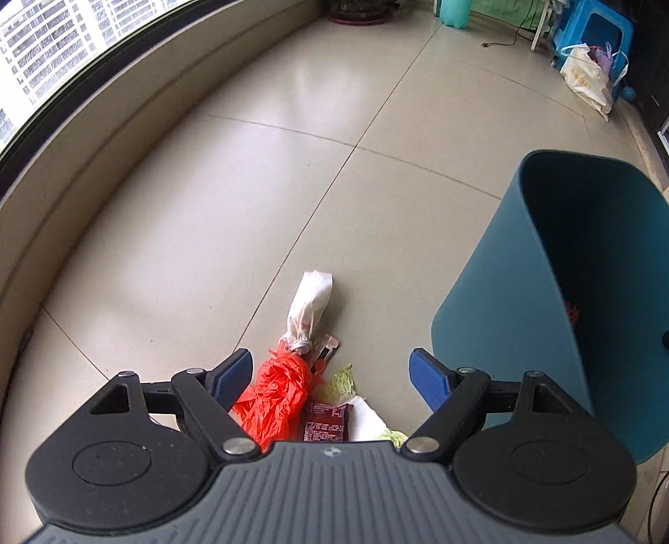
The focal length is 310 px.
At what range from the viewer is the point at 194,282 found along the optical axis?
1.558 ft

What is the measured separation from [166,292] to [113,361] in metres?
0.15

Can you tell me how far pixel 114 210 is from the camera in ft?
1.85

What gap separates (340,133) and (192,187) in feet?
1.08

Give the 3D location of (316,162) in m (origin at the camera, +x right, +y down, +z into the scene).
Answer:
(-0.034, -0.240, 0.575)

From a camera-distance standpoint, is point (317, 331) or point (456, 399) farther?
point (317, 331)

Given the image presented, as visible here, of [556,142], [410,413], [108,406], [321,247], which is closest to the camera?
[108,406]

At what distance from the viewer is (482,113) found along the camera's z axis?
661 mm

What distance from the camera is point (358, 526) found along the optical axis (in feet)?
0.14

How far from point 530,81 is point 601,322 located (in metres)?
0.99

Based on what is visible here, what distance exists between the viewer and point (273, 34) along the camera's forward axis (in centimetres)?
83.6

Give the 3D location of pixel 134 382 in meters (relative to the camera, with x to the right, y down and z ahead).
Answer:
(-0.064, 0.030, 0.082)

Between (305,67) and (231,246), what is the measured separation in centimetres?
64.9

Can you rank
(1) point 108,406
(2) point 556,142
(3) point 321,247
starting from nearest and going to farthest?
1. (1) point 108,406
2. (3) point 321,247
3. (2) point 556,142

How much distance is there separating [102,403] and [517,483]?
4.28 inches

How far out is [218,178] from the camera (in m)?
0.57

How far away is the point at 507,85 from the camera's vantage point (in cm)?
74.4

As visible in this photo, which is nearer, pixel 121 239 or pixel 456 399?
pixel 456 399

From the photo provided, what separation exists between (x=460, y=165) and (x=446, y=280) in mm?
276

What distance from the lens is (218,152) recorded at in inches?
23.89

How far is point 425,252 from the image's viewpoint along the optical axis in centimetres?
47.9

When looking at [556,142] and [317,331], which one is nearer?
[317,331]

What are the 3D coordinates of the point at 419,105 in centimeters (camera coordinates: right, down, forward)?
(21.0, -44.8, 66.4)
